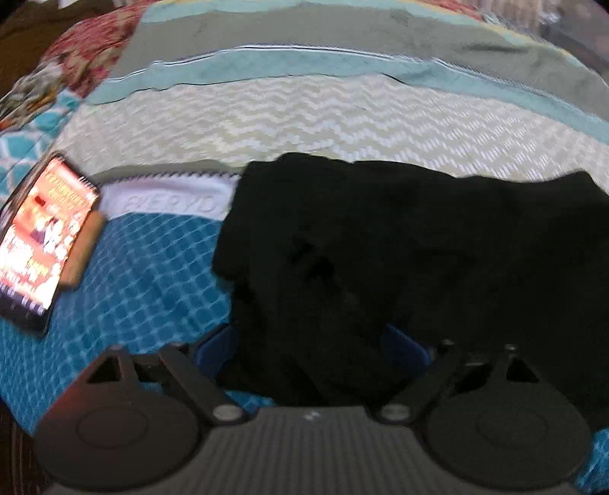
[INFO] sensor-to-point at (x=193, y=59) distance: 38 cm.
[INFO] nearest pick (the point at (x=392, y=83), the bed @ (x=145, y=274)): The bed @ (x=145, y=274).
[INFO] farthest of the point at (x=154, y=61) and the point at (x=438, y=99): The point at (x=154, y=61).
